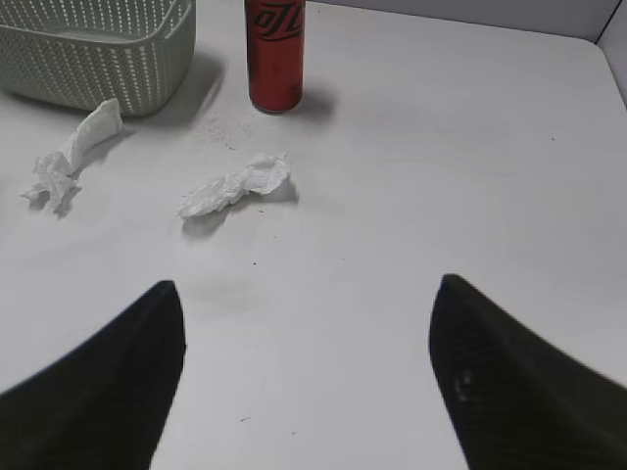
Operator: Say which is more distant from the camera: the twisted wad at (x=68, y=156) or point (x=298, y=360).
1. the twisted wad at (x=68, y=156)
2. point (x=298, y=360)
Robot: 1
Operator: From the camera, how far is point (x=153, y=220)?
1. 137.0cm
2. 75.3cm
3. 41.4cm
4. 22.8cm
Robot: 3
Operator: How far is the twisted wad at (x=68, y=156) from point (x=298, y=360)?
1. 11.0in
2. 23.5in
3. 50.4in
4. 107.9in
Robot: 1
